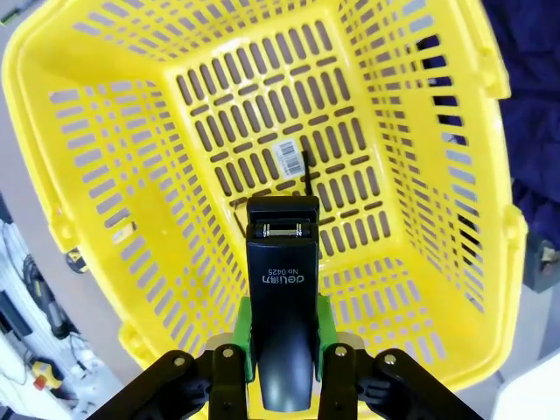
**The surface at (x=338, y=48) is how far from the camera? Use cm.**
24.6 cm

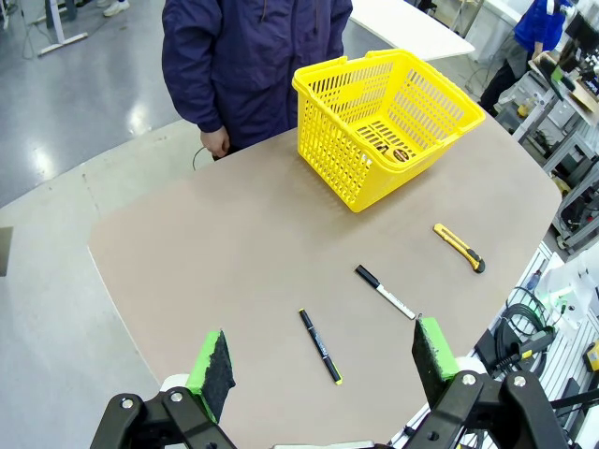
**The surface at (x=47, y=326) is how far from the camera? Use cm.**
118.8 cm

